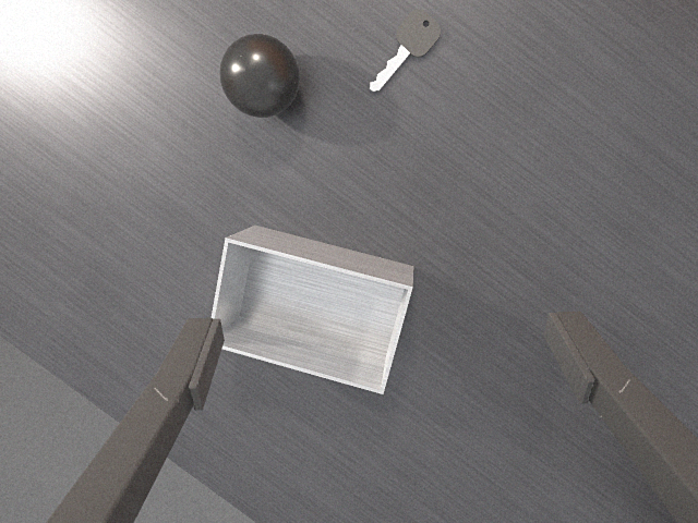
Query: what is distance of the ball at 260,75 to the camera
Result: ~28.9 cm
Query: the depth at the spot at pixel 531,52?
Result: ~31.1 cm
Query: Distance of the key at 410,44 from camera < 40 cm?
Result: yep
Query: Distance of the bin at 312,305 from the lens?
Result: ~36.1 cm
